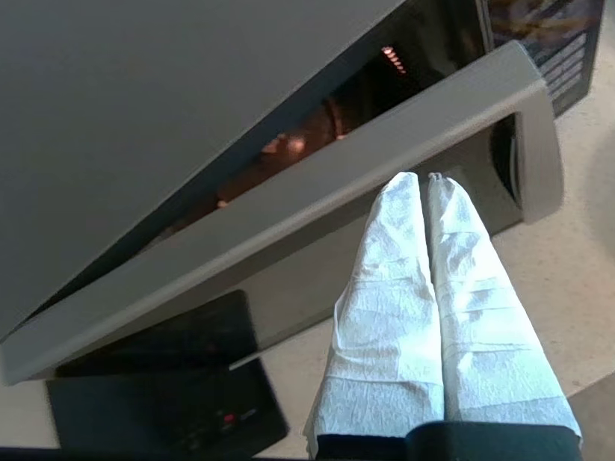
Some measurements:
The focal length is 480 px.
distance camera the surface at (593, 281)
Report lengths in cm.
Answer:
42.0 centimeters
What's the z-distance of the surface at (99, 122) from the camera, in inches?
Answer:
12.4 inches
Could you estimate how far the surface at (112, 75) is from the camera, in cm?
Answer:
31.9 centimeters
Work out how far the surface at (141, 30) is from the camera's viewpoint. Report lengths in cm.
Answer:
31.3 centimeters
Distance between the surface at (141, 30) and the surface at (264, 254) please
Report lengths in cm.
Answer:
16.7 centimeters
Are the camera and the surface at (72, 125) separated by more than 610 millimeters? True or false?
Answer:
false
